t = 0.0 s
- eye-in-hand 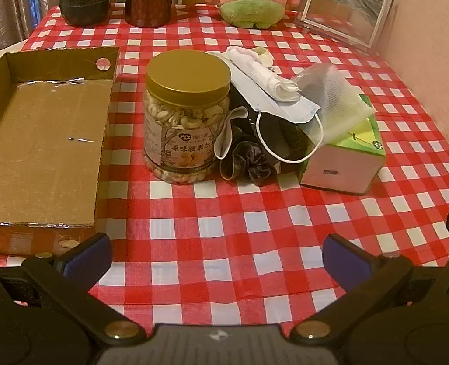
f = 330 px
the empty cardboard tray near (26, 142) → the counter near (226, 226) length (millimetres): 300
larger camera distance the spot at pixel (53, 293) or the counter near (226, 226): counter near (226, 226)
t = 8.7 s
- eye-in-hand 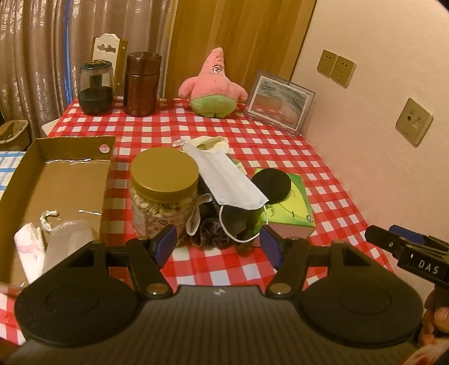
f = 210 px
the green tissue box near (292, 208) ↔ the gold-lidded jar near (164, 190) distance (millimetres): 203
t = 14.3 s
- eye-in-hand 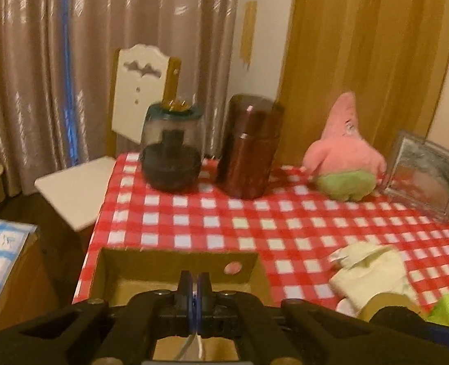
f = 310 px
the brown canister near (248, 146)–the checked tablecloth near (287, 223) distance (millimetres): 164
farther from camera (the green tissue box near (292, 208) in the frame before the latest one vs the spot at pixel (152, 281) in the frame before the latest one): green tissue box near (292, 208) in the frame before the latest one
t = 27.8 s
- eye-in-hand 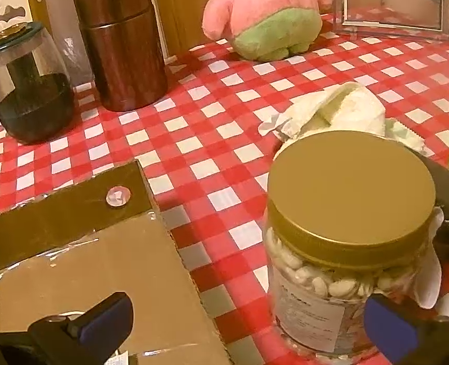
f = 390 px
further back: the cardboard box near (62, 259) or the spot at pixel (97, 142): spot at pixel (97, 142)
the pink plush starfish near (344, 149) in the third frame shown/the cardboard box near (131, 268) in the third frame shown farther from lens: pink plush starfish
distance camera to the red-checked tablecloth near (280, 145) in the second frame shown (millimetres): 630
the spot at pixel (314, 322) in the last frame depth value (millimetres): 213
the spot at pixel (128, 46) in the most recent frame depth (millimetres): 499
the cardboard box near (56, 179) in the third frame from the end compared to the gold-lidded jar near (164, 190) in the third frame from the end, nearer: gold-lidded jar
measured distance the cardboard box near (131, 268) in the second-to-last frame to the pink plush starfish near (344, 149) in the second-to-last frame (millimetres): 482
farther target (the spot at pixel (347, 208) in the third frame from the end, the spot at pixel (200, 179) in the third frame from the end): spot at pixel (347, 208) in the third frame from the end
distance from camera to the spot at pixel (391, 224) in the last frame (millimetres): 169
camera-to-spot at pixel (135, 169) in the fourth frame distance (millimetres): 353
